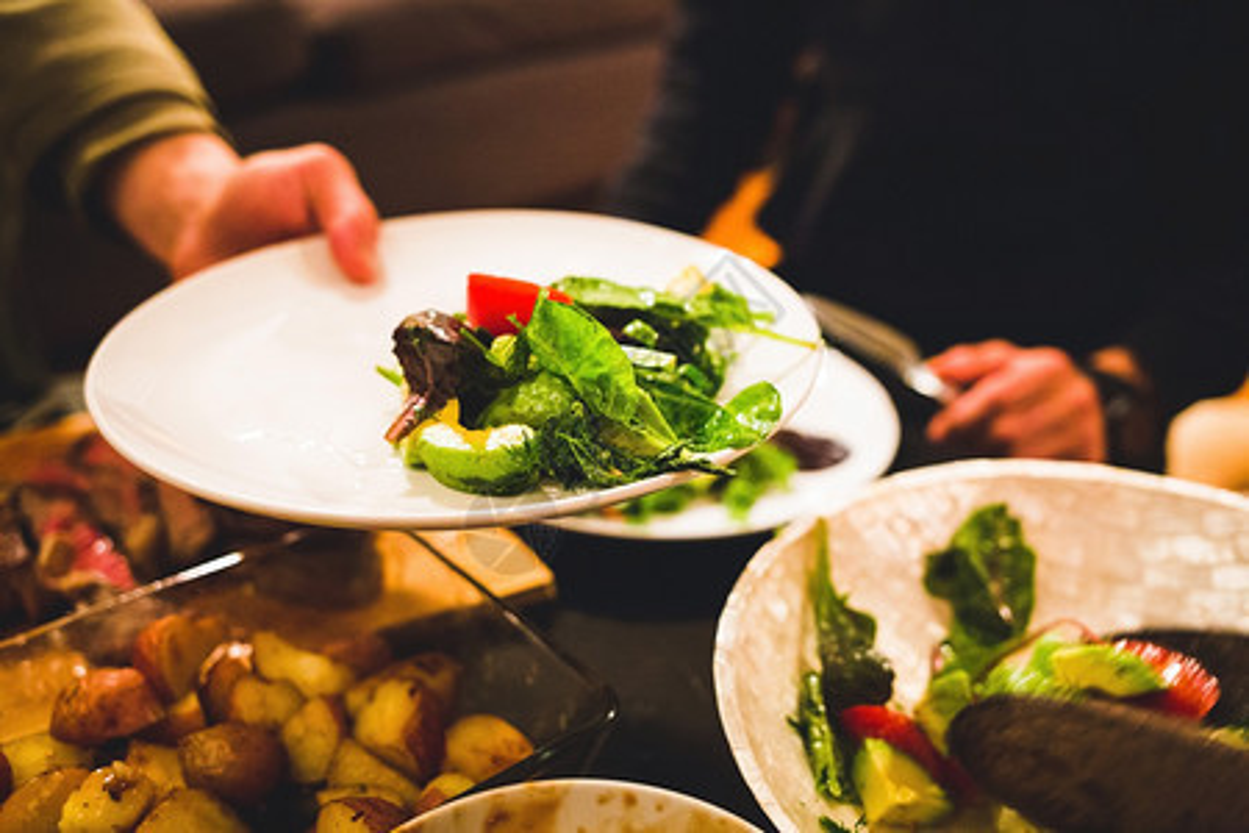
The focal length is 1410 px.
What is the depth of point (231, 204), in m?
0.677
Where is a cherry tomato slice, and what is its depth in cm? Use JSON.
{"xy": [1175, 678], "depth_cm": 48.6}
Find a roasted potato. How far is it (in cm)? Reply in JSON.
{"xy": [417, 673], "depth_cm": 50.1}
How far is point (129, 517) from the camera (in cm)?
57.6
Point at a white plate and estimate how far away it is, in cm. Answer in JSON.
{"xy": [320, 345], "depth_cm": 53.3}
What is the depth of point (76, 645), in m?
0.507
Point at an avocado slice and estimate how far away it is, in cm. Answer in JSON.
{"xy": [476, 456], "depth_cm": 43.8}
